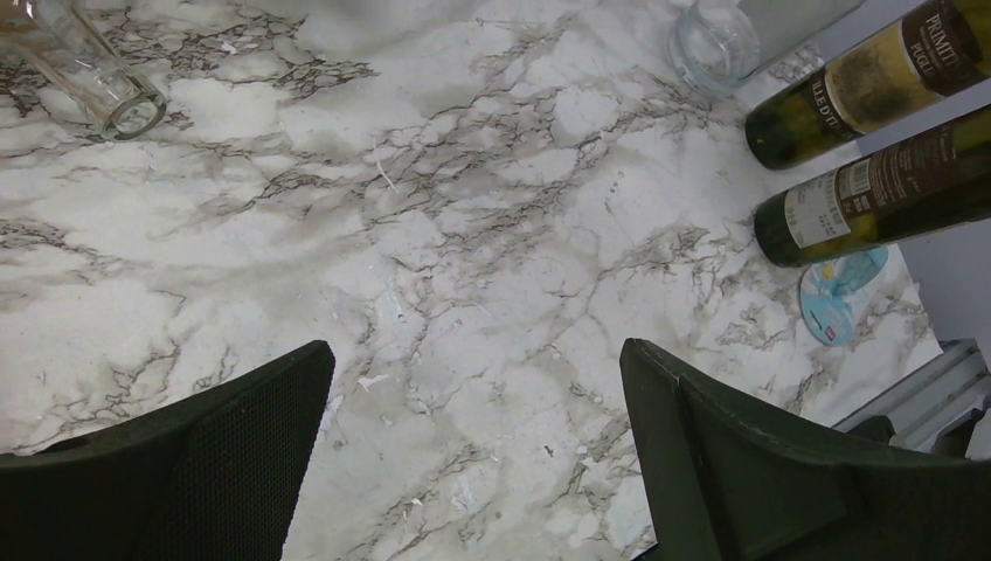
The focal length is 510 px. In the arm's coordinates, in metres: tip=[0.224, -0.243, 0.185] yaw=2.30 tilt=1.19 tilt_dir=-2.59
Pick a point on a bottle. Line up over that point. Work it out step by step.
Bottle: pixel (923, 59)
Going straight down, the gripper lands at: (365, 392)
Offset right in the picture ≈ 0.357 m
Offset up in the picture ≈ 0.240 m
Picture right, in the arm's axes = (cos(yaw), sin(yaw)) = (cos(2.30), sin(2.30)) = (-0.666, 0.746)
Picture up, in the arm's axes = (-sin(yaw), cos(yaw)) = (-0.746, -0.666)
Move = offset right × picture right + offset up × picture up = 0.357 × (-0.666, 0.746) + 0.240 × (-0.746, -0.666) = (-0.417, 0.106) m
New position = tip + move = (0.224, -0.243) + (-0.417, 0.106) = (-0.193, -0.137) m
Distance to move = √((-0.417)² + 0.106²) = 0.430 m
Lined up to begin with (within 0.02 m)? 0.430 ≥ 0.02, so no
